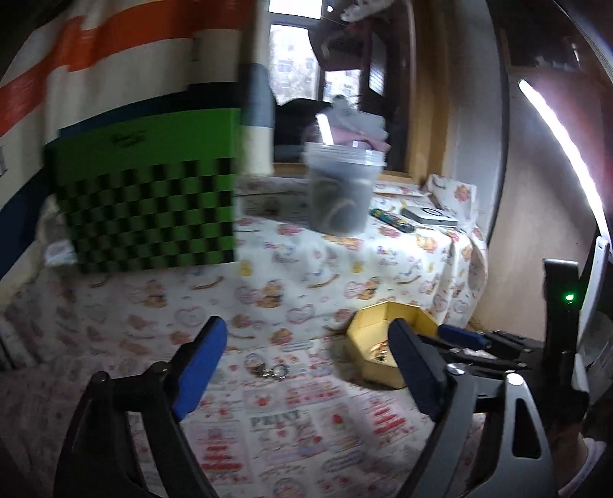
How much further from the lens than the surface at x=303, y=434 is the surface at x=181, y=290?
3.9 centimetres
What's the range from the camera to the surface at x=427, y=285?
33.5 centimetres
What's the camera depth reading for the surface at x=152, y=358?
23.7 centimetres
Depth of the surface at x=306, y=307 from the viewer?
28.3 centimetres
